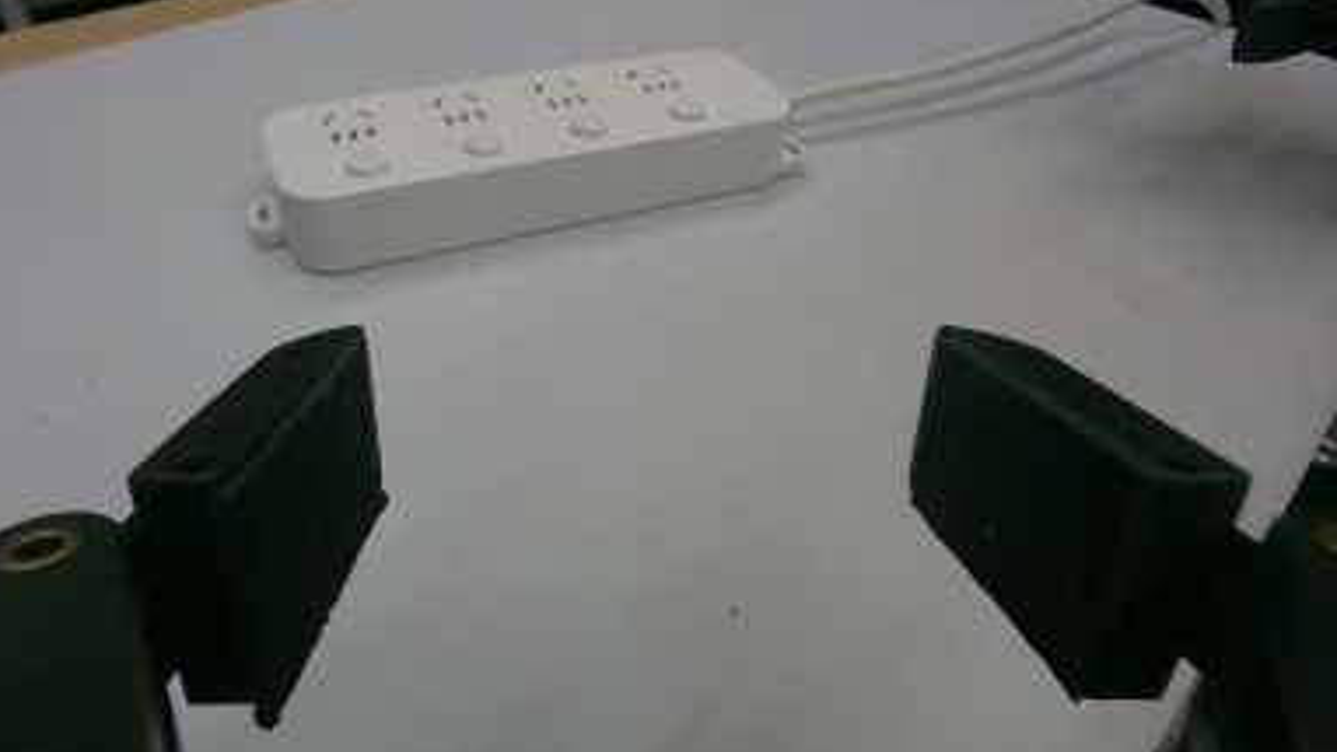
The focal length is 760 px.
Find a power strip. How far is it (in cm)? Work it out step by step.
Position in the image: (418, 173)
Opposite edges: (278, 195), (784, 123)
Size in the image = sqrt((784 - 278)^2 + (195 - 123)^2) = 511 px
Physical size: about 19.2 cm
Distance = focal length * physical size / size in the image = 760 * 19.2 / 511 = 28.6 cm
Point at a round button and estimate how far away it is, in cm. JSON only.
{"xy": [365, 166], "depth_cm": 25.9}
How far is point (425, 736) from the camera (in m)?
0.16
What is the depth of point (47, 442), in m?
0.21
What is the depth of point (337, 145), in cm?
27.1
